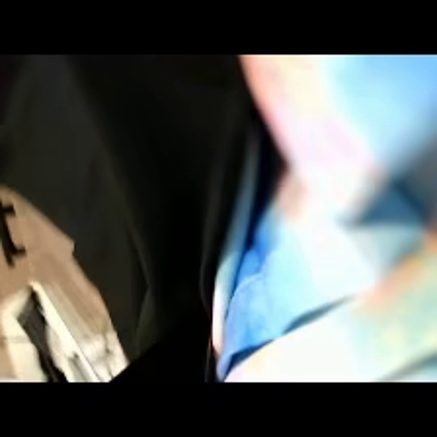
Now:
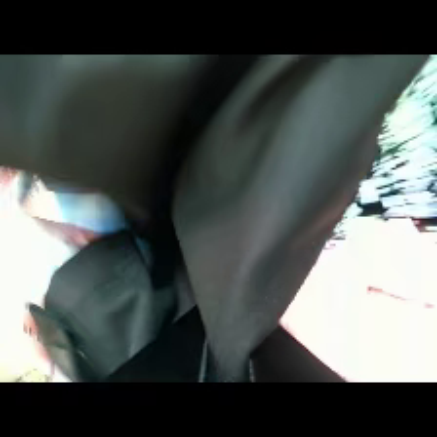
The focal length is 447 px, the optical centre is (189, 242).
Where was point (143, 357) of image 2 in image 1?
on the gripper
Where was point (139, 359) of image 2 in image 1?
on the gripper
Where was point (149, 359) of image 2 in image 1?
on the gripper
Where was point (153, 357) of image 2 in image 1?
on the gripper
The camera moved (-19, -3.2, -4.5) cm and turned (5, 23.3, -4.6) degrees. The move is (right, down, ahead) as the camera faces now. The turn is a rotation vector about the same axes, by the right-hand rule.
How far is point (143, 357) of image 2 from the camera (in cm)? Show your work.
In image 1: it moves with the camera, so can't triangulate
Depth ≈ 11.4 cm
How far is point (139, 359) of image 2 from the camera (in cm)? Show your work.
In image 1: it moves with the camera, so can't triangulate
Depth ≈ 11.3 cm
